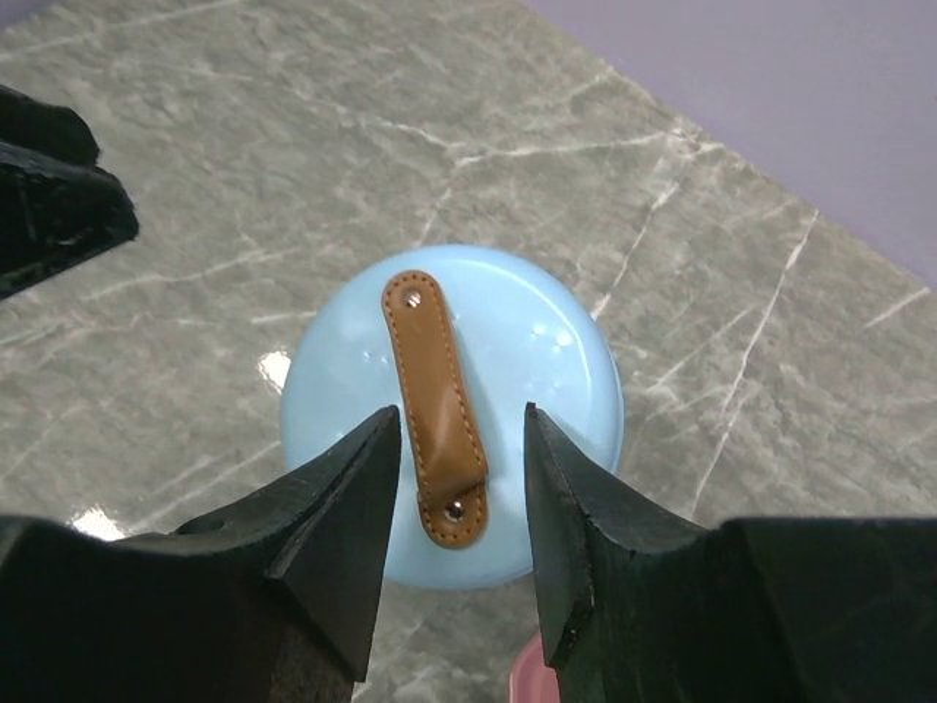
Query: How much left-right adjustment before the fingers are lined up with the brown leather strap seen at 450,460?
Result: Left: 0.2 centimeters
